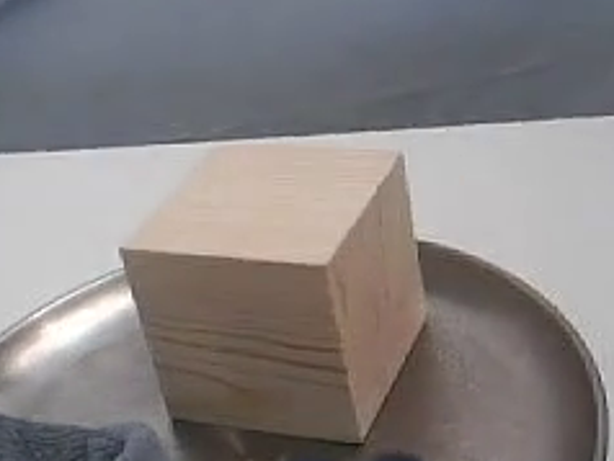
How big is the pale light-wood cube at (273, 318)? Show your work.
Actual span ≈ 11.1 cm
Endpoints: (273, 145), (273, 431)
Span in the image = 431 - 145 = 286 px
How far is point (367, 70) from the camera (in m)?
0.96
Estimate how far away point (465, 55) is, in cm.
94.4
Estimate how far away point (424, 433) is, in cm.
46.5
